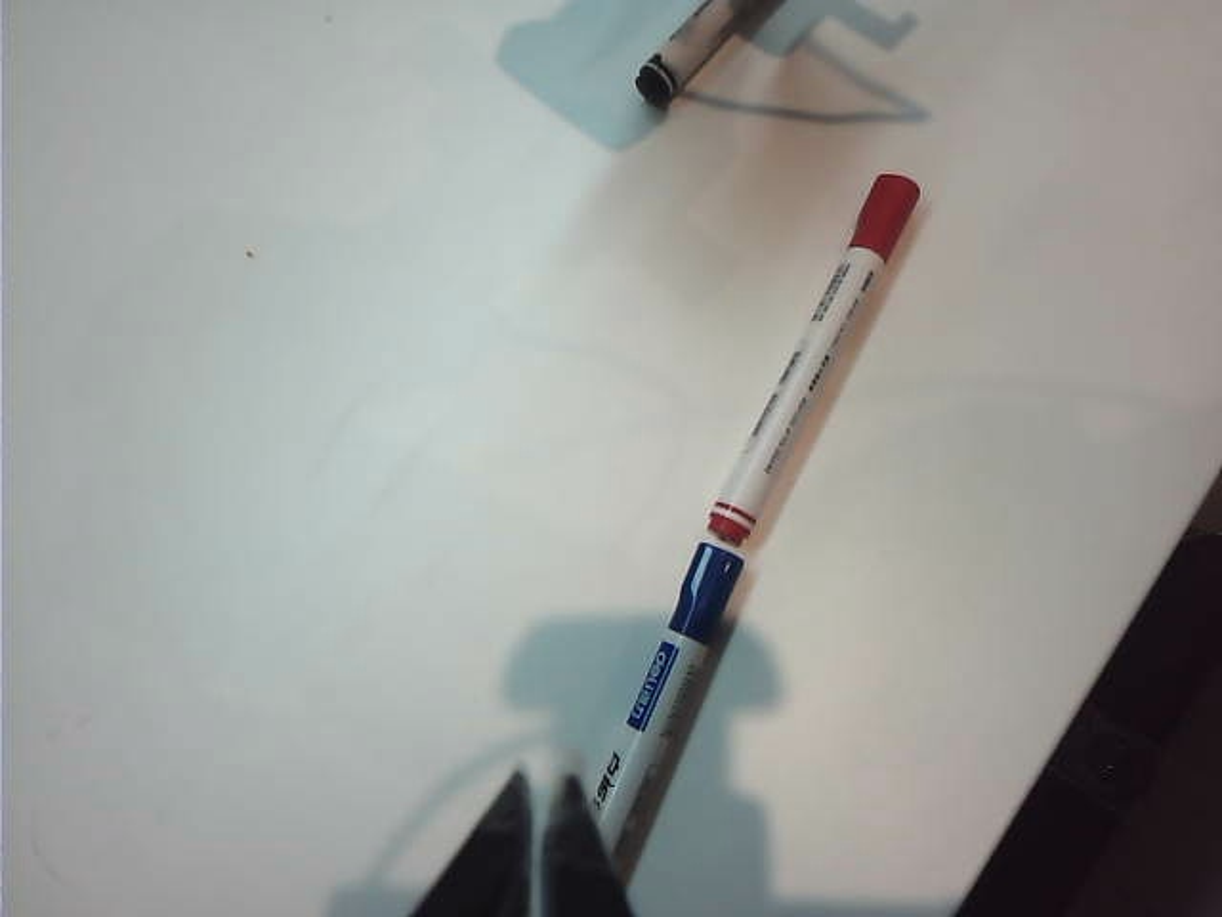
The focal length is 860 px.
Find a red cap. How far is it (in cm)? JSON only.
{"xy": [892, 195], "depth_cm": 30.9}
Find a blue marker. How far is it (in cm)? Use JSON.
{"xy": [659, 711], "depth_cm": 27.2}
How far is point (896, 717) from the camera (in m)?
0.274
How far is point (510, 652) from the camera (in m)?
0.300
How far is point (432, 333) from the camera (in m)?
0.341
